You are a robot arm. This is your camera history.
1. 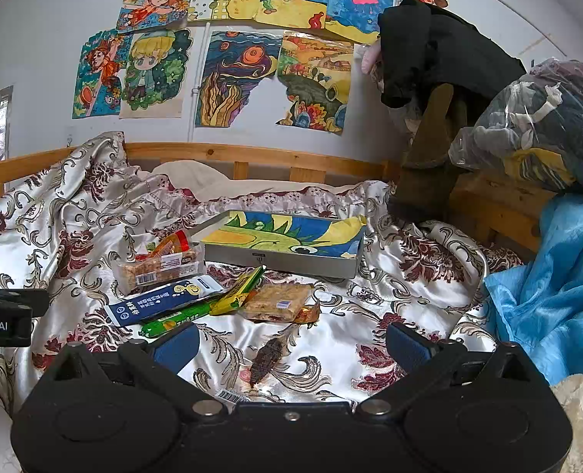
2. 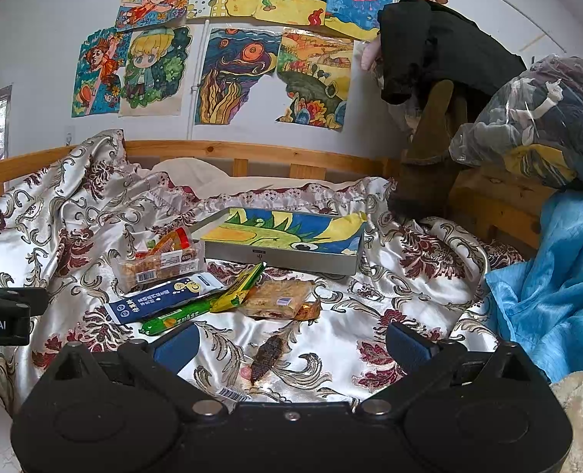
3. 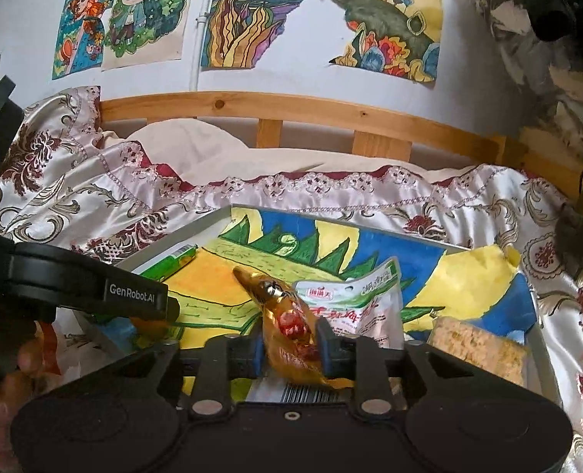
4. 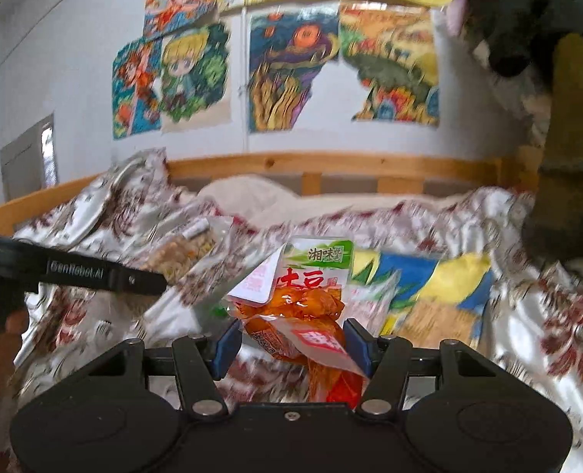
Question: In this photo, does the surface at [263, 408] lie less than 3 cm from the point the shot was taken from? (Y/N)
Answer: N

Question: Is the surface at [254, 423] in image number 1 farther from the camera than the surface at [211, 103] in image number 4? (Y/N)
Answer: N

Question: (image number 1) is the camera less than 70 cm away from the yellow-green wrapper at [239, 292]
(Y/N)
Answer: Y

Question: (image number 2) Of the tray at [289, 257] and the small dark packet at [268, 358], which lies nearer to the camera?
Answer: the small dark packet

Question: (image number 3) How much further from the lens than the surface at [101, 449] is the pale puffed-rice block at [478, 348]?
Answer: 10.9 cm

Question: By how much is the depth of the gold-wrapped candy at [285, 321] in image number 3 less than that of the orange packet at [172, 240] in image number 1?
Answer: 34.2 cm

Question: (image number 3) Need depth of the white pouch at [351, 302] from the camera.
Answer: 21.4 cm

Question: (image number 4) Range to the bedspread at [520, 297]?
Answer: 30.2 cm

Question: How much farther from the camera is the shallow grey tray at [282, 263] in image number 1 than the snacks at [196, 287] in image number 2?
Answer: 8.5 cm

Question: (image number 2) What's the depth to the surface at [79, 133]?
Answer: 86.8 cm

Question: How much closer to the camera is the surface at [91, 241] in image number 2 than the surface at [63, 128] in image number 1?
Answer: 39.8 cm

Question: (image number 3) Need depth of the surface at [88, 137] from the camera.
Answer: 43.1 cm

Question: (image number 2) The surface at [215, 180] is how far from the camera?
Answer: 88.1 cm

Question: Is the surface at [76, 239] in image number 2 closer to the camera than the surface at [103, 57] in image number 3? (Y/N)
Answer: Y

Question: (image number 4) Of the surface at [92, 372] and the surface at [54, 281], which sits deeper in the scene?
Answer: the surface at [54, 281]

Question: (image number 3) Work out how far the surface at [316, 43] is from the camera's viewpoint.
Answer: 51.6 cm

